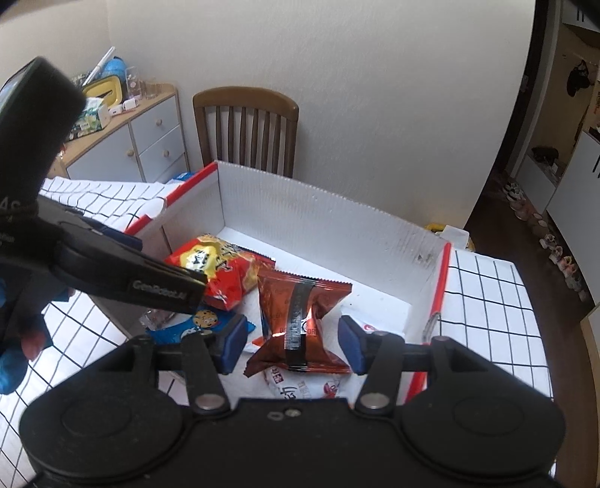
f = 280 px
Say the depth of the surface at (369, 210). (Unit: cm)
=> 26.4 cm
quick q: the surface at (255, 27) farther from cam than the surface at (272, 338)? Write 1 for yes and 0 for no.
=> 1
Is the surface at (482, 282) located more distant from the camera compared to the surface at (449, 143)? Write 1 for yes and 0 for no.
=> 0
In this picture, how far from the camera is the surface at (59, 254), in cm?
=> 8.0 cm
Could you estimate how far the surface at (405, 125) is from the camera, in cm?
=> 86.7 cm
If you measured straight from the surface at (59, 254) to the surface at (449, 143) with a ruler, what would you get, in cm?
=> 111.4 cm
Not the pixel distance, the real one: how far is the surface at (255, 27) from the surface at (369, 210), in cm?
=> 86.7 cm
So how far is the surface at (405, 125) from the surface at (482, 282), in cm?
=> 74.1 cm
